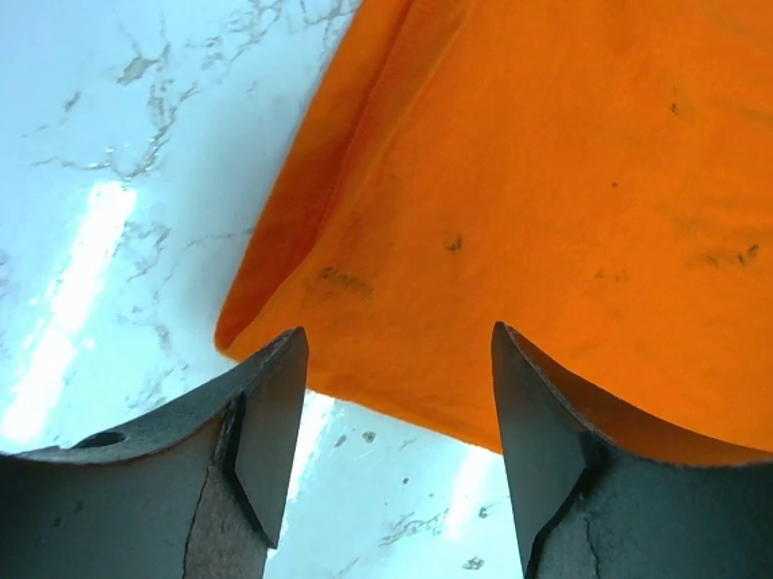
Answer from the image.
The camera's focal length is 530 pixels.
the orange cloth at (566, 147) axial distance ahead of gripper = 104 mm
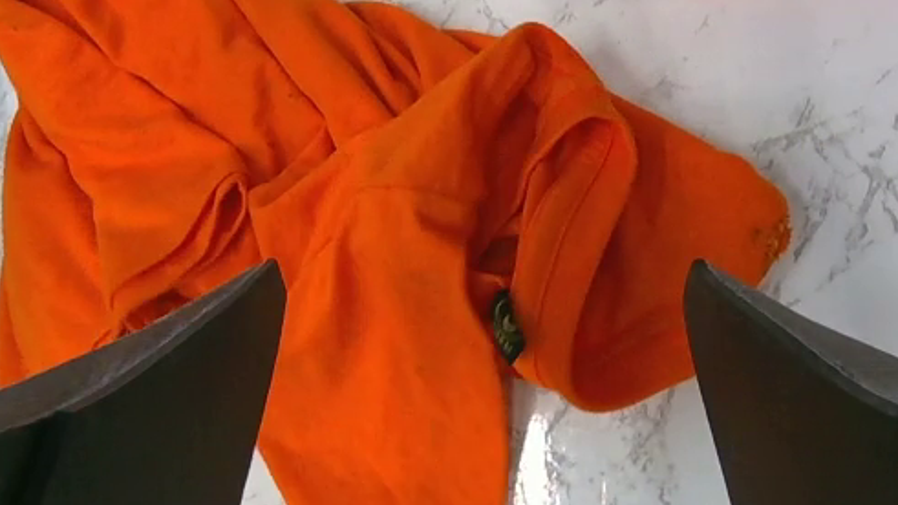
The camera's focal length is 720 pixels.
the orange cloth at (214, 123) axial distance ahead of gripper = 148 mm
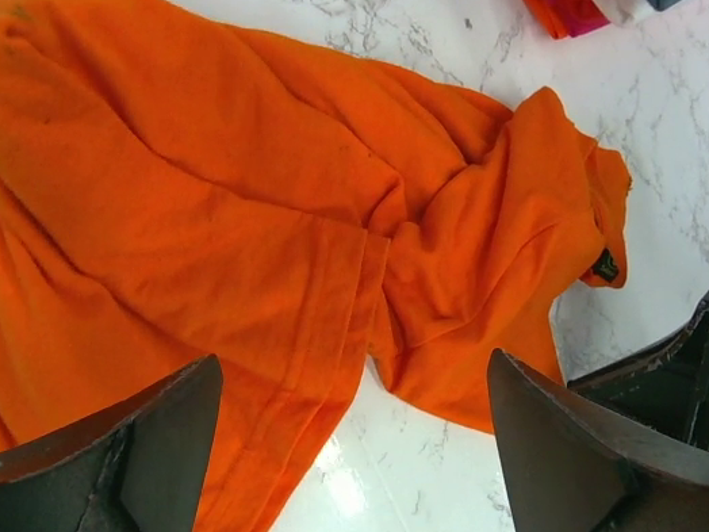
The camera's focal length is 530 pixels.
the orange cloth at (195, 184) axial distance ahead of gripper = 95 mm
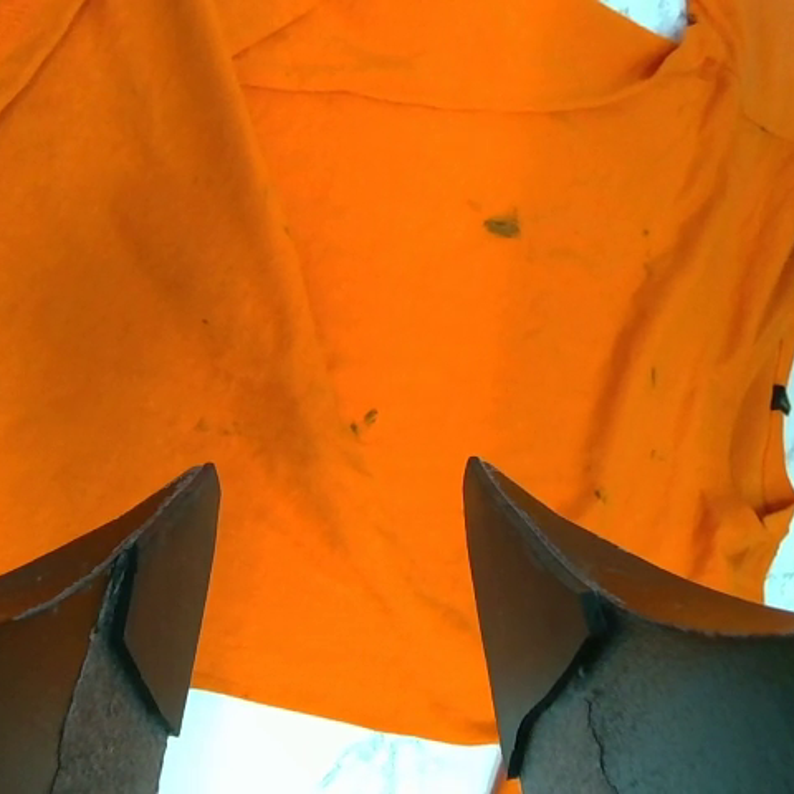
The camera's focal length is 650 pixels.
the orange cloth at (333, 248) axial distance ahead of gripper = 136 mm
